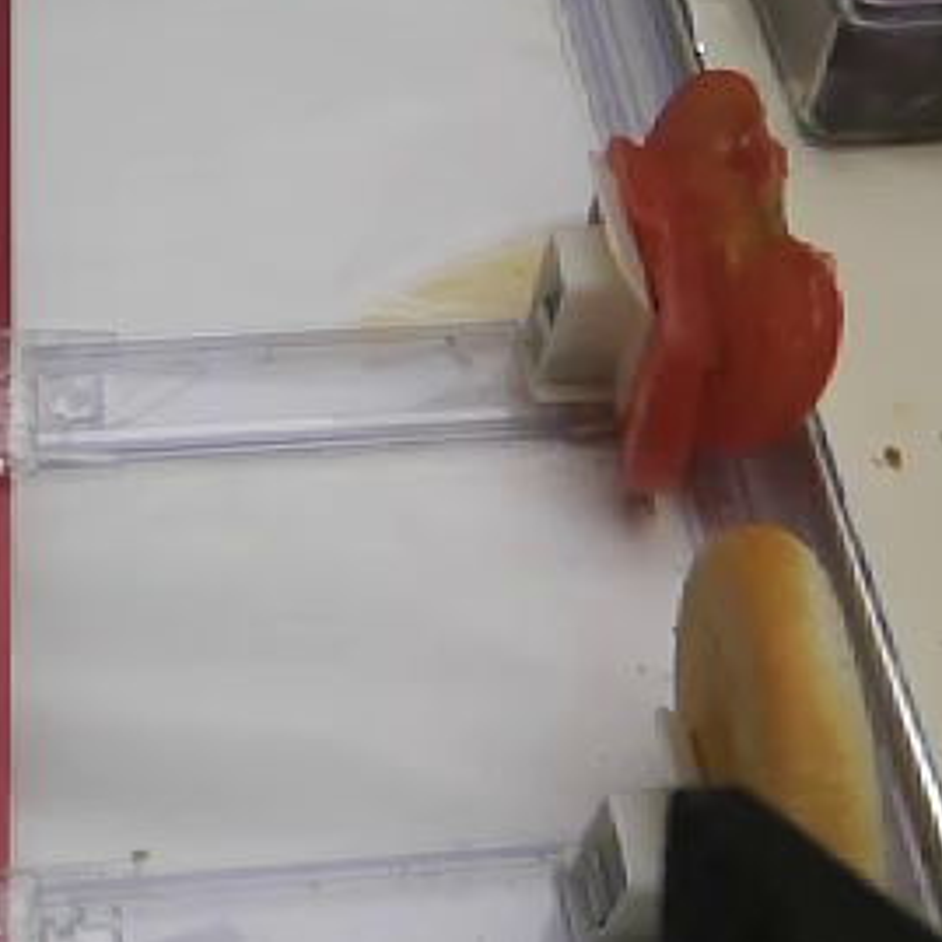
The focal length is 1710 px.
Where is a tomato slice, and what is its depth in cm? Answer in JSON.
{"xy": [740, 355], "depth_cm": 35.8}
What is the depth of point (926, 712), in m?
0.366
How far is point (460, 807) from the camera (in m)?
0.352
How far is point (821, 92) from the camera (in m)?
0.447
